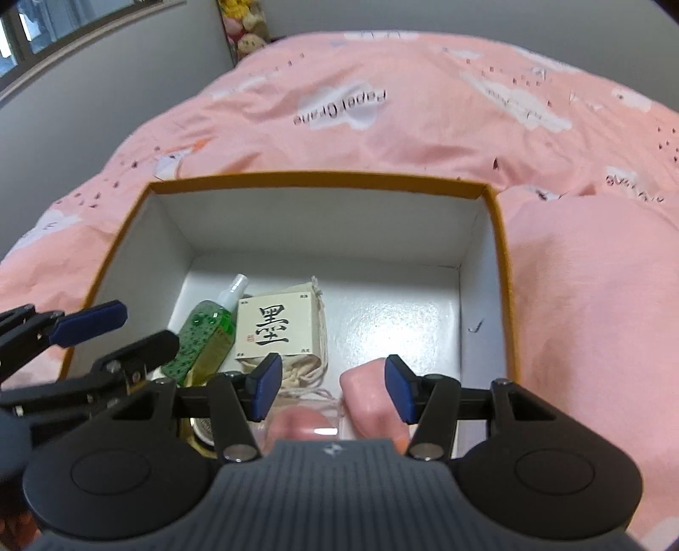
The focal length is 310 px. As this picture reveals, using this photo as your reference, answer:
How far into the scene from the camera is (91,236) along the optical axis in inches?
11.80

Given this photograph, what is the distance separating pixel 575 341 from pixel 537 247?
89 millimetres

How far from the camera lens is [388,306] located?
11.25 inches

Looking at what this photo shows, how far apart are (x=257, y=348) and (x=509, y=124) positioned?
471 mm

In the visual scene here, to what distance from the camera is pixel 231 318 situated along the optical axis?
0.883 ft

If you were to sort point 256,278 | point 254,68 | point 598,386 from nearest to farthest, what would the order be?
point 598,386
point 256,278
point 254,68

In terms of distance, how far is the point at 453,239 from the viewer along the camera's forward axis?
10.22 inches

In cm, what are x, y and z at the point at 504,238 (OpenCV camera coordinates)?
(10.8, -2.9, 17.9)

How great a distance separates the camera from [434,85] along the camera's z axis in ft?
1.344

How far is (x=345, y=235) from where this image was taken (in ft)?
0.920

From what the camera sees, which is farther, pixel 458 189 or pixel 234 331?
pixel 234 331

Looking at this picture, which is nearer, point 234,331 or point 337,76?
point 234,331

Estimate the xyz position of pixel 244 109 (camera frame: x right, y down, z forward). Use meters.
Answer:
(-0.170, -0.334, 0.520)

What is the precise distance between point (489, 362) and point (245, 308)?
0.200 m

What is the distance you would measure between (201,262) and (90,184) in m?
0.384

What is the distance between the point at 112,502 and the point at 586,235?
29.0cm

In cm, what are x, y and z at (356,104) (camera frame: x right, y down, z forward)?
(3.6, -29.0, 45.1)

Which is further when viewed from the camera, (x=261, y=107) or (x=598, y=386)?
(x=261, y=107)

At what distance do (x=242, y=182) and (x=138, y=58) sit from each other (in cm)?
153.8

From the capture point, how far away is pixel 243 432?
64 mm

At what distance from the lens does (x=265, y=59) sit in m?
0.769

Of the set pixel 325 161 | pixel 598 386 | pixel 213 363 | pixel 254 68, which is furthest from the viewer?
pixel 254 68

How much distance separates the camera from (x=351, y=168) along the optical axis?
40.0 cm
